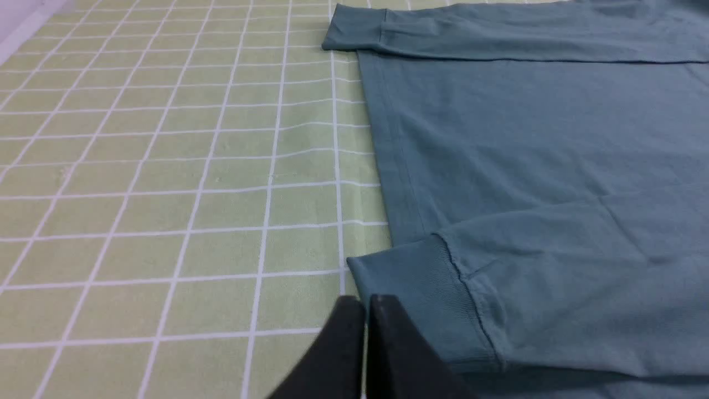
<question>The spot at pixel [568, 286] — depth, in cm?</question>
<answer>Somewhere near 28.1 cm.</answer>
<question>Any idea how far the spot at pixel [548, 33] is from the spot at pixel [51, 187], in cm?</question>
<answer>Roughly 46.7 cm in a straight line.</answer>
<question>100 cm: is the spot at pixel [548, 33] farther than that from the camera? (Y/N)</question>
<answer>N</answer>
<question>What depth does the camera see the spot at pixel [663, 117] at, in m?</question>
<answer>Approximately 0.404 m.</answer>
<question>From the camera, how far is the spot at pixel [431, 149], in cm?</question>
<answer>Roughly 38.1 cm from the viewpoint.</answer>
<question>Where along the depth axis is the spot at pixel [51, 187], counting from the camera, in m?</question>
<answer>Looks like 0.352 m.</answer>
